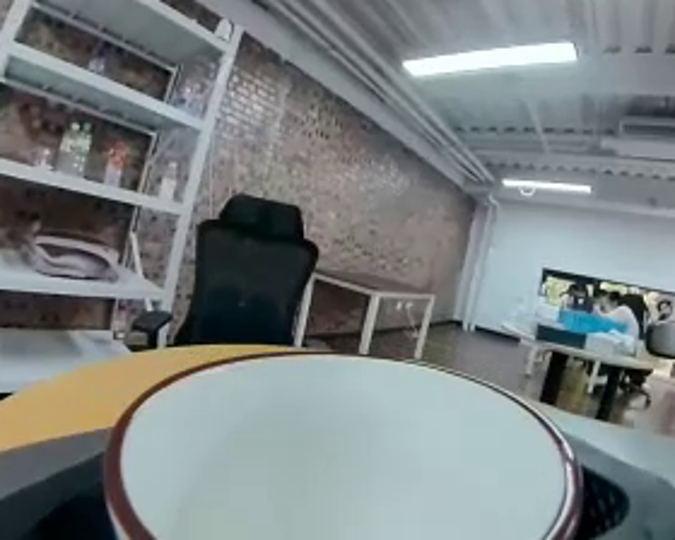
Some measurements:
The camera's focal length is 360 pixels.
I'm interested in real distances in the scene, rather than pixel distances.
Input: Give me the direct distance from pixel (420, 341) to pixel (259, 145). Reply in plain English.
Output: The direct distance between pixel (420, 341) and pixel (259, 145) works out to 8.2 ft.
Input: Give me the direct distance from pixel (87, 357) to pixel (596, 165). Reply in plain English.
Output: The direct distance between pixel (87, 357) and pixel (596, 165) works out to 17.8 ft.
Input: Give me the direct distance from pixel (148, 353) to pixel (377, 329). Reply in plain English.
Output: The direct distance between pixel (148, 353) and pixel (377, 329) works out to 13.0 ft.
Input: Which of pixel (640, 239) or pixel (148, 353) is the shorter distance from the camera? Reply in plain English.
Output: Looking at pixel (640, 239) and pixel (148, 353), what sits nearer the lens is pixel (148, 353).
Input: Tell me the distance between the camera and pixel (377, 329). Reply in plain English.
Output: Pixel (377, 329) appears at a camera distance of 14.6 ft.
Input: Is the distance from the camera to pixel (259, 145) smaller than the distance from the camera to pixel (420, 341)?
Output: Yes
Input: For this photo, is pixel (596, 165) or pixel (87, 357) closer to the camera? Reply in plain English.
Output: Looking at pixel (596, 165) and pixel (87, 357), the camera sits closer to pixel (87, 357).
